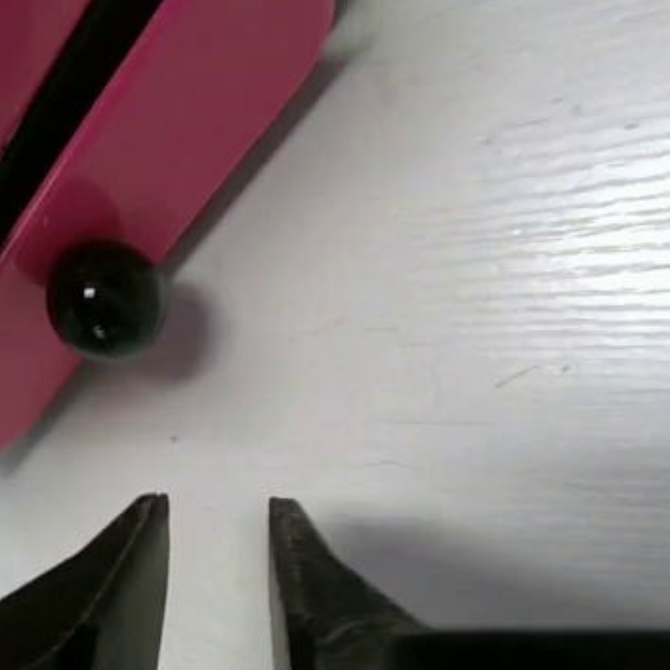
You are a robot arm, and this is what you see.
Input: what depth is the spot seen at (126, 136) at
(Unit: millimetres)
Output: 161 mm.
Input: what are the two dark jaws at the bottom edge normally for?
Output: gripping objects
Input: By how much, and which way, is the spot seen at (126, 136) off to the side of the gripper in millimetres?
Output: 20 mm to the left, more or less.
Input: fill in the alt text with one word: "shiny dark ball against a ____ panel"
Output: pink
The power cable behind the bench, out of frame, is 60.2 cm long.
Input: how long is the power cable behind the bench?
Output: 60.2 cm
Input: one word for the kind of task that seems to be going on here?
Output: manipulation
